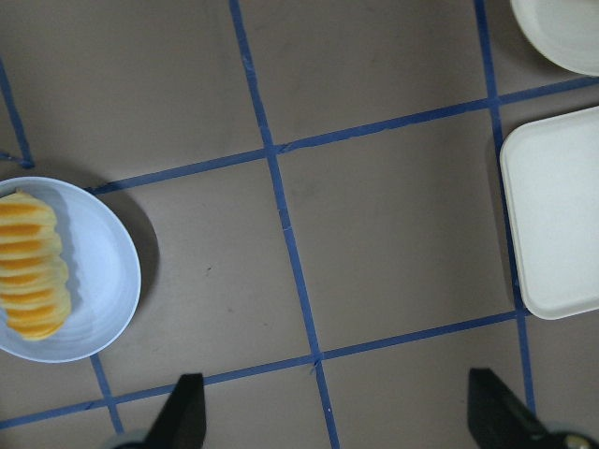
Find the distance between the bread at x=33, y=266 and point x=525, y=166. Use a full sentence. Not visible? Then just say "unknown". From the bread at x=33, y=266 to point x=525, y=166 it is 52 centimeters.
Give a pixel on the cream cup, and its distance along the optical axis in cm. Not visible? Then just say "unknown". unknown
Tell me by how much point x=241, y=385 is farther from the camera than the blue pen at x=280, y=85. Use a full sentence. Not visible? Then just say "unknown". unknown
